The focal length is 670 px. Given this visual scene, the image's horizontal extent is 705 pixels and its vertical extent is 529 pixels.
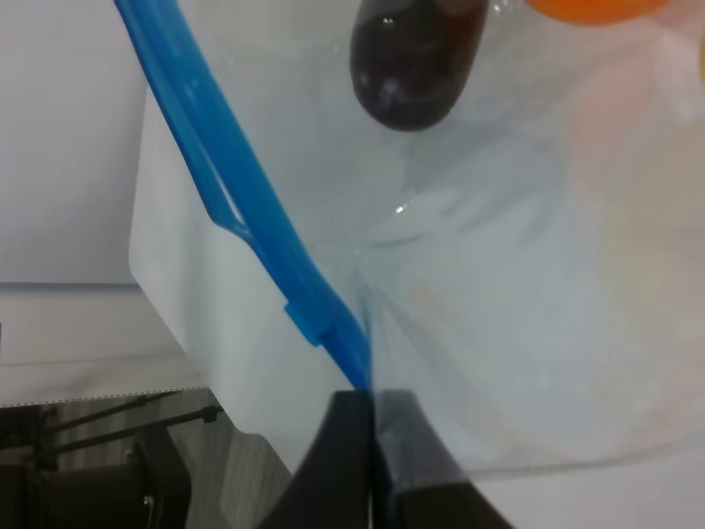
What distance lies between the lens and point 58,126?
78.0cm

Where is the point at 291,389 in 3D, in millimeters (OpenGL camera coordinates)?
(-47, -93, -503)

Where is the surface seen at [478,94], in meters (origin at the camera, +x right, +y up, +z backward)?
(0.059, 0.081, -0.320)

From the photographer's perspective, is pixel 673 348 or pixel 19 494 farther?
pixel 19 494

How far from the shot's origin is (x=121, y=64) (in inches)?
29.70

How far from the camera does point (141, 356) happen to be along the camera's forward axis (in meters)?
1.518

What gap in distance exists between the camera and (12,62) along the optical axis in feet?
2.334

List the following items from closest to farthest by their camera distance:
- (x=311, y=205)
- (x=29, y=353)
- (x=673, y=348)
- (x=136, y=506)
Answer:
(x=673, y=348), (x=311, y=205), (x=136, y=506), (x=29, y=353)

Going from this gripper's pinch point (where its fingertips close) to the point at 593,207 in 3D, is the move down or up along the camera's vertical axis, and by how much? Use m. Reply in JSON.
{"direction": "up", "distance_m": 0.054}

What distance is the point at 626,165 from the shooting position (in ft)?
0.878

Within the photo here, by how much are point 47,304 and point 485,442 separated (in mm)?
1108

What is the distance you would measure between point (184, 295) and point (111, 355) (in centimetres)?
88.6

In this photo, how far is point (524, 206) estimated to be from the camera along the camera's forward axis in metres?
0.304

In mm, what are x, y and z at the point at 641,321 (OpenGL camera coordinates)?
(112, -22, -264)

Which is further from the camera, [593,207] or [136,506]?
[136,506]

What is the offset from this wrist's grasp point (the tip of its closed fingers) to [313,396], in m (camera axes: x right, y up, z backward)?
(-0.032, -0.063, -0.357)

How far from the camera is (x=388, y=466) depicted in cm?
9.4

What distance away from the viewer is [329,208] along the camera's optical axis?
1.343 ft

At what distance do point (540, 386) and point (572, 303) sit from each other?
0.041 metres

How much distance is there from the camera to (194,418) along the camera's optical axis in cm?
150.7

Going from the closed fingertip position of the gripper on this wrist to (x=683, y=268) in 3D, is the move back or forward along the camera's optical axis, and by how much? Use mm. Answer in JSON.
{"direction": "forward", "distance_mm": 131}

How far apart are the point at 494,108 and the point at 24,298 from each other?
1.103 m

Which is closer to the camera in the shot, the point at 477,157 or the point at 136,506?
the point at 477,157

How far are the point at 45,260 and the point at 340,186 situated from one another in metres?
0.671

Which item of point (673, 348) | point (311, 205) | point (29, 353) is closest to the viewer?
point (673, 348)

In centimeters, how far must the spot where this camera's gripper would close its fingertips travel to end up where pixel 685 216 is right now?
18.3

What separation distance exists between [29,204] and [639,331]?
786 millimetres
